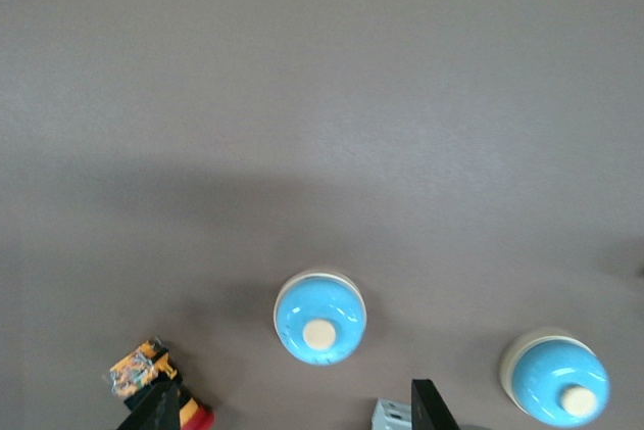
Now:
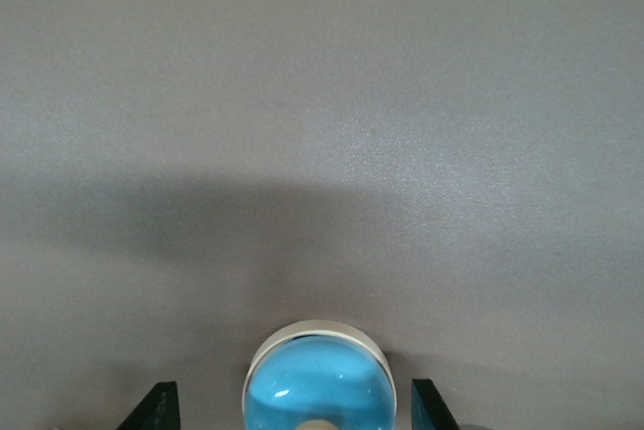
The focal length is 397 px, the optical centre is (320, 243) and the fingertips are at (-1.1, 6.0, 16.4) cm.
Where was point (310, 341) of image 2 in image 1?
[314, 279]
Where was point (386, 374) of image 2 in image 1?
[361, 300]
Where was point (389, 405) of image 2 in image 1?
[361, 315]
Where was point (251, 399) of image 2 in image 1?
[280, 311]
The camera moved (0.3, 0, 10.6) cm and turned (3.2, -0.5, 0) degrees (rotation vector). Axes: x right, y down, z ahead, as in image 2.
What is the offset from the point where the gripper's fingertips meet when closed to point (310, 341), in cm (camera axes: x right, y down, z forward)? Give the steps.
Match in image 1: (314, 279)
Lens distortion: small
Without the rotation = (314, 279) rotated by (-3.2, 0.5, 0) degrees = (317, 301)
Shift in y = 301 - 341 = -40 px
Pixels from centre = 301 - 243 = 58 px
Depth = (focal length * move down - pixels from centre * move ahead) / shift = (397 * 0 - 58 * 10.6) / (-40) = (0 - 614.8) / (-40) = -614.8 / (-40) = 15.4 cm
Right of the camera = (x - centre x) * depth / focal length = (310 - 320) * 15.4 / 397 = -0.4 cm
Down from the camera = (y - centre y) * depth / focal length = (341 - 243) * 15.4 / 397 = 3.8 cm
Offset = (right, down, depth) - fingertips = (-0.4, 3.8, 15.4) - (-1.1, 6.0, 16.4) = (0.7, -2.2, -1.0) cm
Between the fingers? no
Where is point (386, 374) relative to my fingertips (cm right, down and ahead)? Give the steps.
Match in image 1: (361, 300)
Lens distortion: small
Without the rotation = (361, 300) rotated by (-3.2, 0.5, 0) degrees = (365, 323)
Shift in y = 323 - 374 = -51 px
Pixels from centre = 323 - 243 = 80 px
Depth = (focal length * move down - pixels from centre * move ahead) / shift = (397 * 0 - 80 * 10.6) / (-51) = (0 - 848) / (-51) = -848 / (-51) = 16.6 cm
Right of the camera = (x - centre x) * depth / focal length = (386 - 320) * 16.6 / 397 = 2.8 cm
Down from the camera = (y - centre y) * depth / focal length = (374 - 243) * 16.6 / 397 = 5.5 cm
Offset = (right, down, depth) - fingertips = (2.8, 5.5, 16.6) - (-1.1, 6.0, 16.4) = (3.9, -0.5, 0.2) cm
Between the fingers? maybe
